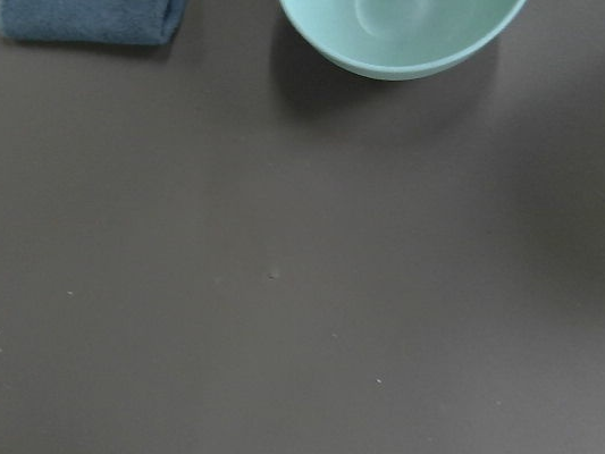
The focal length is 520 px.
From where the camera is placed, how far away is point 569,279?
0.947 feet

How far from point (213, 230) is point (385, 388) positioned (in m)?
0.141

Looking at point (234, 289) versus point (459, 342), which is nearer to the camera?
point (459, 342)

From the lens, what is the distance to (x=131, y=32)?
0.347 m

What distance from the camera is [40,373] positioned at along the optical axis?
345 millimetres

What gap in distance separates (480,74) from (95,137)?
0.826 ft

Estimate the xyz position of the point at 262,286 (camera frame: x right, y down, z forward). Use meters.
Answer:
(-0.024, 0.036, 0.323)

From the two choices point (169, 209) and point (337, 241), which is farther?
point (169, 209)

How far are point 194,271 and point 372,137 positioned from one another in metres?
0.139

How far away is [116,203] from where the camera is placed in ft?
1.142

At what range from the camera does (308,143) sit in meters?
0.327

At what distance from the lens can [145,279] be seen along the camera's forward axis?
338mm

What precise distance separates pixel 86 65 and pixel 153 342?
19.4 centimetres

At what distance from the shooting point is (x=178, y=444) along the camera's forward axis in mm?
322

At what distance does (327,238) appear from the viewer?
0.318 m

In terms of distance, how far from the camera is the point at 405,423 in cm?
29.8

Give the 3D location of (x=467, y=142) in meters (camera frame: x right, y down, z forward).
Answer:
(0.097, -0.050, 0.308)

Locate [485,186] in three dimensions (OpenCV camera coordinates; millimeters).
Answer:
(106, -23, 303)

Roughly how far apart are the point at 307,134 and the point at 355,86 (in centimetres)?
4.2

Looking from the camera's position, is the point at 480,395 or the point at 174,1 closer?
the point at 480,395
